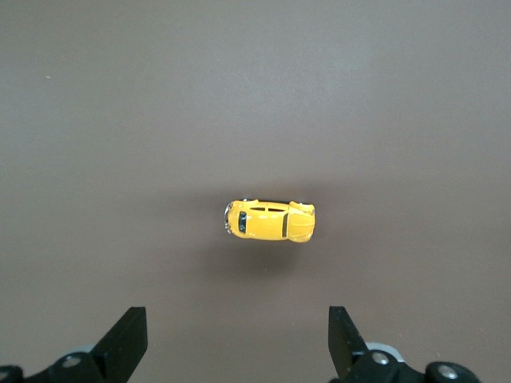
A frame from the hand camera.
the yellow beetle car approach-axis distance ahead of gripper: 8 inches.
